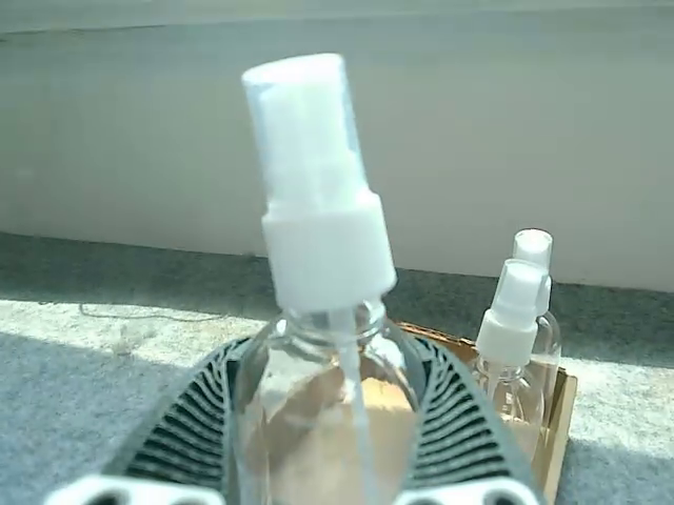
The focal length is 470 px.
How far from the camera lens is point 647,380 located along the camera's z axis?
0.335 meters

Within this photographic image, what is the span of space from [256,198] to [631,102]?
348 mm

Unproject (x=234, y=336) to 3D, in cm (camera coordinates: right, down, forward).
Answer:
(-9.7, 7.1, 40.3)

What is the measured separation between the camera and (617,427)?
300mm

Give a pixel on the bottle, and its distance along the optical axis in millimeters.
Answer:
(321, 422), 93 millimeters

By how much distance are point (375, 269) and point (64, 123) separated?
1.805 ft

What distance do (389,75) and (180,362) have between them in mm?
293

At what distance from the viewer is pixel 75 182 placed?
555mm

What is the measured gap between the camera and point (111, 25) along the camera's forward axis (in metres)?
0.434

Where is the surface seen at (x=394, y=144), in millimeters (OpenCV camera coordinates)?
(41, -99, 434)

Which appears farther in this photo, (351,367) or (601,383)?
(601,383)

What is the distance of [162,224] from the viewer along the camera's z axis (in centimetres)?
54.9

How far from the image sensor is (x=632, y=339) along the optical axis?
376 mm

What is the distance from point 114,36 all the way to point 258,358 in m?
0.466

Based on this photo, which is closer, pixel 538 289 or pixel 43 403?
pixel 538 289

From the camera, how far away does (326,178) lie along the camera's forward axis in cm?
8.7

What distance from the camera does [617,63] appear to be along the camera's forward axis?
359 mm

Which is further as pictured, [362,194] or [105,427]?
[105,427]
